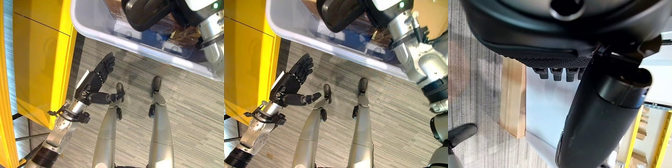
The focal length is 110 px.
<question>What's the length of the vector from the spot at pixel (568, 156) to the spot at pixel (621, 126) in cm?</question>
<answer>4.5</answer>
<question>Tell me the distance from the camera to the spot at pixel (556, 102). [cm]</question>
<answer>33.4</answer>
<question>What is the distance between the spot at pixel (524, 57) and the spot at pixel (500, 142), measured point to point in cm?</question>
<answer>69.8</answer>
<question>Say the depth of the spot at pixel (579, 61). [cm]</question>
<answer>7.5</answer>
<question>Find the distance between the spot at pixel (579, 61) and the spot at pixel (502, 113). [cm]</question>
<answer>60.8</answer>
<question>The spot at pixel (500, 142) is it farther from camera than the spot at pixel (568, 156)?</question>
<answer>Yes.</answer>
<question>What's the camera depth reading for the spot at pixel (502, 113) in cm?</question>
<answer>55.7</answer>
